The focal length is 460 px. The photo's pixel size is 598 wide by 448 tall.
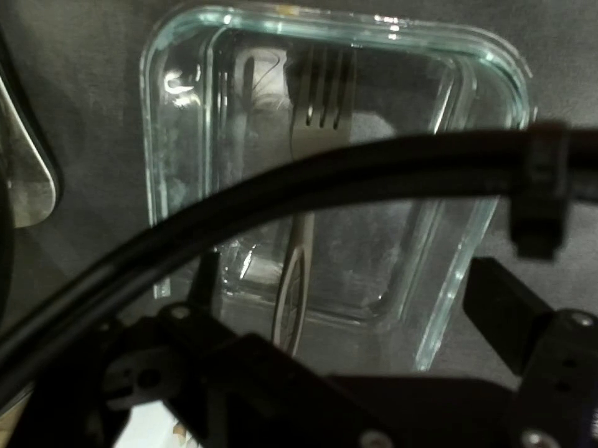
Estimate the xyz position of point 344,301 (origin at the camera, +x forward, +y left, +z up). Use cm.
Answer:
(26.2, -2.5, -4.4)

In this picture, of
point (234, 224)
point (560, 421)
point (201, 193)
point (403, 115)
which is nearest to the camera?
point (560, 421)

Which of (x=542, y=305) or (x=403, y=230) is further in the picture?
(x=403, y=230)

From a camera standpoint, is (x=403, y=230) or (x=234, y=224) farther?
(x=403, y=230)

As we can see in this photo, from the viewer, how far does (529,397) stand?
3.23 inches

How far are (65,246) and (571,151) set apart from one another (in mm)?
290

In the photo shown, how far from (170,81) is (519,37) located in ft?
0.447

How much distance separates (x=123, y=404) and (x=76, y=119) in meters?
0.183

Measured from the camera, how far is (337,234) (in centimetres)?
24.2

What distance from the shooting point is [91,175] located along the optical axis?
0.257m

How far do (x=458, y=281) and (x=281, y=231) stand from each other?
0.327ft

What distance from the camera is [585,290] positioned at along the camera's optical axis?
0.234 m

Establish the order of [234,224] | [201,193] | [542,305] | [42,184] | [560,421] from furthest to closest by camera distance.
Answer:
[42,184] → [201,193] → [542,305] → [234,224] → [560,421]

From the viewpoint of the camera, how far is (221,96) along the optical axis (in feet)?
0.702

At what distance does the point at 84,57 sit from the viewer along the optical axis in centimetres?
21.9

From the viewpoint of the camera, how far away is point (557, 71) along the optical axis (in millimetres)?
189

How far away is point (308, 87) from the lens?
0.204m

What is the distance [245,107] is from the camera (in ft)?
0.708

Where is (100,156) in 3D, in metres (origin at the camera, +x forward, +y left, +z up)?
(0.249, 0.112, 0.038)

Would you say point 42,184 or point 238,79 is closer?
point 238,79

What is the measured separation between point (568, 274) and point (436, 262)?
6.0 cm

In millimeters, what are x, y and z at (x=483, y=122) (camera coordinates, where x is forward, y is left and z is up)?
(203, -78, 43)

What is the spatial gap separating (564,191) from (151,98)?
0.133 metres
